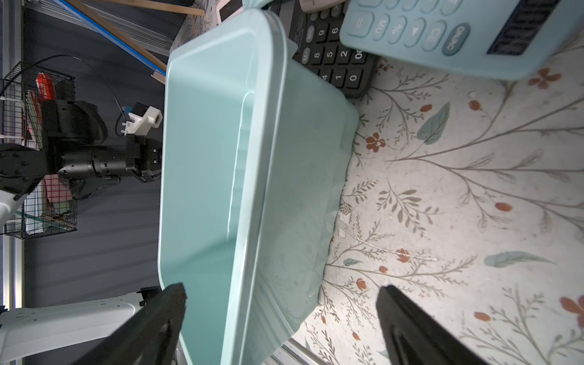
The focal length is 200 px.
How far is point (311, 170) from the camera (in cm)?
17.2
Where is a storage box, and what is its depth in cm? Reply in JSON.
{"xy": [271, 126], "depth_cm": 11.3}
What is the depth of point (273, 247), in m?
0.155
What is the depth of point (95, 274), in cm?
62.6
